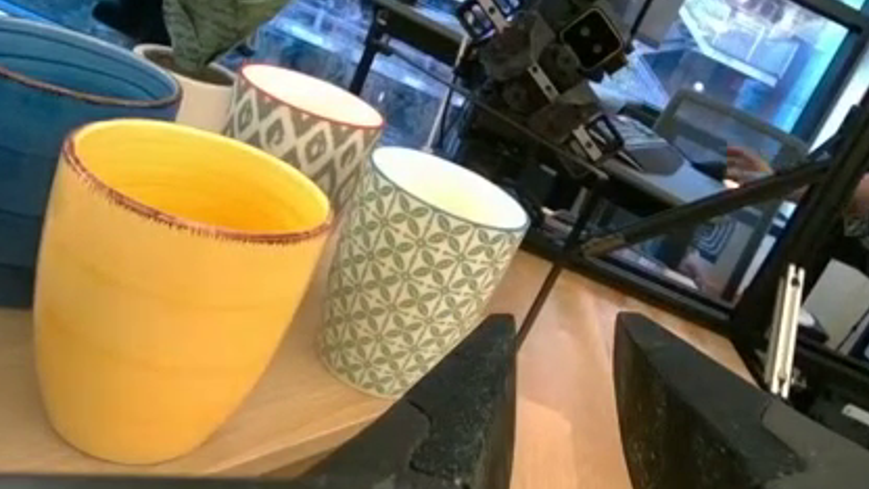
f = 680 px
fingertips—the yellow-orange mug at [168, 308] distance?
About 150 millimeters.
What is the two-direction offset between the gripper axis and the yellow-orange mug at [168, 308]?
113 millimeters left and 41 millimeters down.
